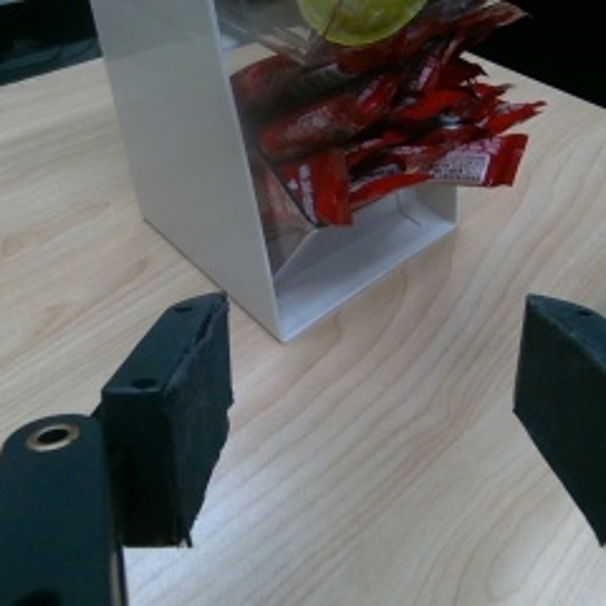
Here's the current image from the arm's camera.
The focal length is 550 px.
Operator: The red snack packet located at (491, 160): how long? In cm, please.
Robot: 3.0
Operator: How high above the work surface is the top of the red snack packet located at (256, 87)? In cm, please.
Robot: 12.7
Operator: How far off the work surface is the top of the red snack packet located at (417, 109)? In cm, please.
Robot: 10.8
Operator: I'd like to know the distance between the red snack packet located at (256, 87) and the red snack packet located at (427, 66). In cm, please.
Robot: 6.3
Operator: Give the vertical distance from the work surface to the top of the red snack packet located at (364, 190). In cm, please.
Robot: 9.2
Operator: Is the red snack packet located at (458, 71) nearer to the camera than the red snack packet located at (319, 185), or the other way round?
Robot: red snack packet located at (319, 185)
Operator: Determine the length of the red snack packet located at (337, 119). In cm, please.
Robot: 5.1
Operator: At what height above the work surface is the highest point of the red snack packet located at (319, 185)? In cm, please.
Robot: 10.1
